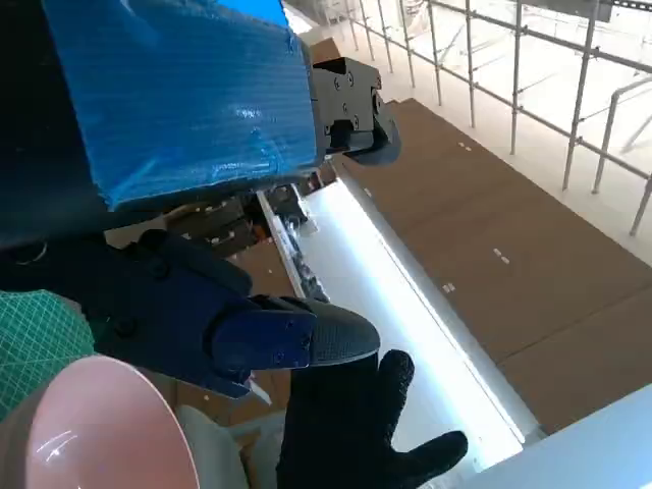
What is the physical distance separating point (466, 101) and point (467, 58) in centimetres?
32.4

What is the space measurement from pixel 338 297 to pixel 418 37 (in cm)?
269.2

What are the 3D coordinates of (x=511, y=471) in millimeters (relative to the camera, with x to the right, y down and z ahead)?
(380, 455, 803)

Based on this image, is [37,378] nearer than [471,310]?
Yes

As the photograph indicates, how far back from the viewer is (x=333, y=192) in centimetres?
304.8

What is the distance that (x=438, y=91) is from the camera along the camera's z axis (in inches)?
136.85

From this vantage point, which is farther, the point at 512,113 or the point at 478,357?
the point at 512,113

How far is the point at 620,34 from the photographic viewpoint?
7.151 feet

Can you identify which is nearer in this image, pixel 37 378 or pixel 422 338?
pixel 37 378

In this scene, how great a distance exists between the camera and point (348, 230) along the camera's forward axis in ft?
8.956

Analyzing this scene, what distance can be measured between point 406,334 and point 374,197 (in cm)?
89.7

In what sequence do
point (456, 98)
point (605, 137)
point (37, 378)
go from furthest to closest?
point (456, 98)
point (605, 137)
point (37, 378)

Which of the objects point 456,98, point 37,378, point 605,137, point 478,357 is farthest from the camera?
point 456,98

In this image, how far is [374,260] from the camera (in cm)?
249.4

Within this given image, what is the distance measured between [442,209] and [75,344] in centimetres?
209.9

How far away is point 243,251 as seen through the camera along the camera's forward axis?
2.464 meters

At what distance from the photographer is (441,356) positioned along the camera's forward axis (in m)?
1.974

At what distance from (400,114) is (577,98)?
45.14 inches

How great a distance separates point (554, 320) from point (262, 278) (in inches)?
57.84

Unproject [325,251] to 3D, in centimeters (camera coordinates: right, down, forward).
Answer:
(0.5, 2.8, 268.0)

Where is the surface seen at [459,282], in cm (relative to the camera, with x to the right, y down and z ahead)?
(66.2, 17.5, 195.5)

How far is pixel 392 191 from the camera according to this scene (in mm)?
2515

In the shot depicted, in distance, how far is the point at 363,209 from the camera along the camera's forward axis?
8.847 feet
